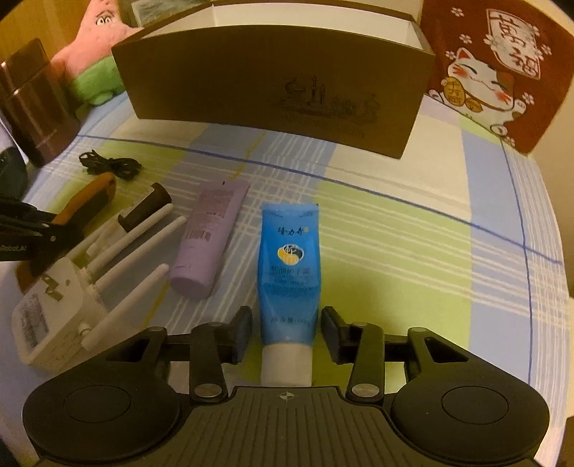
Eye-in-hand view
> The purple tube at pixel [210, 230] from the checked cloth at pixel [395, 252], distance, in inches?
5
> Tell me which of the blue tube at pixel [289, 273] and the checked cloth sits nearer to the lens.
blue tube
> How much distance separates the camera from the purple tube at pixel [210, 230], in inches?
7
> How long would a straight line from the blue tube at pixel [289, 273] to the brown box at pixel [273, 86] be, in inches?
7
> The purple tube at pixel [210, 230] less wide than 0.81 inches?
No
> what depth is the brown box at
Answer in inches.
9
